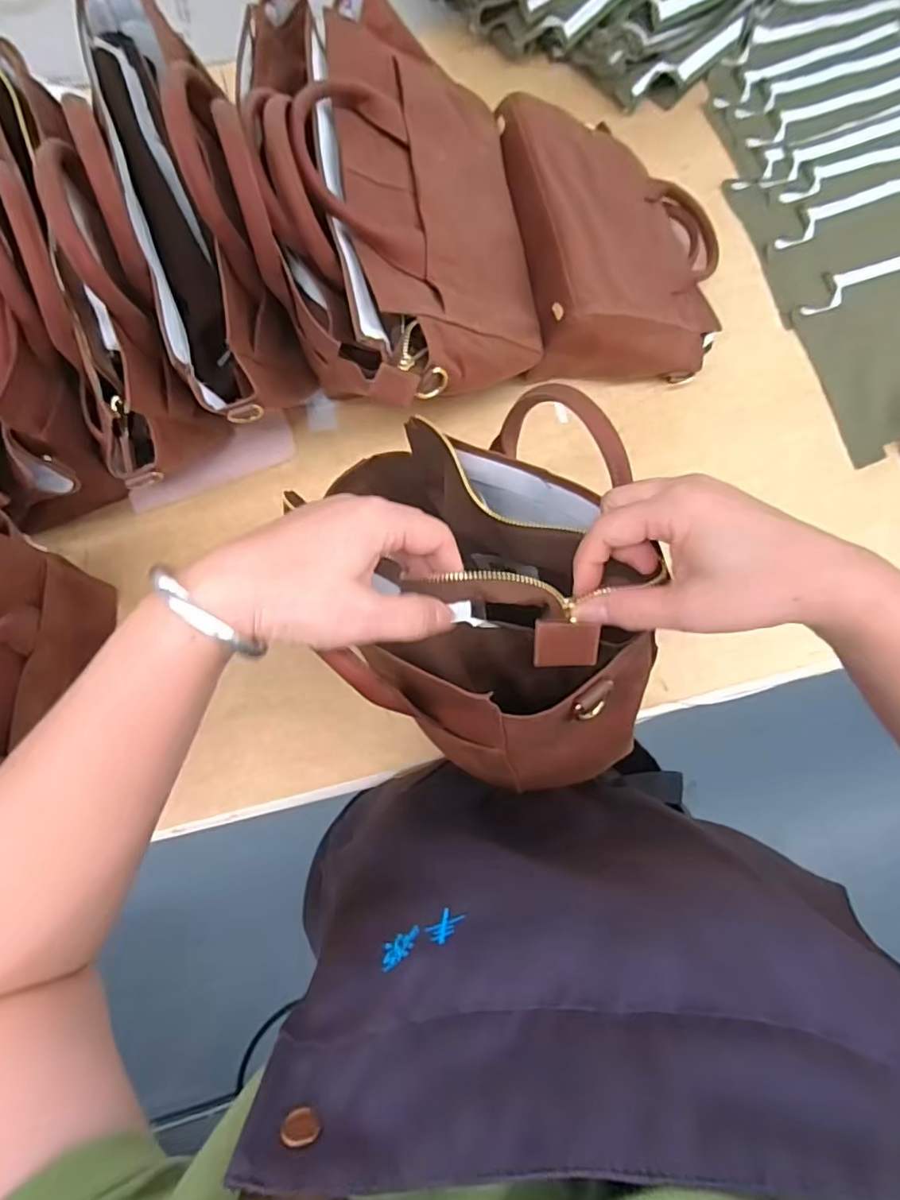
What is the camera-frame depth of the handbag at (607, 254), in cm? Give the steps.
Opposite edges: (548, 102), (586, 380)
Physical size across the view ≈ 30.3 cm
Size in the image = sqrt((586 - 548)^2 + (380 - 102)^2) = 281 px
Focal length ≈ 580 px
Depth = focal length * physical size / size in the image = 580 * 30.3 / 281 = 62.5 cm
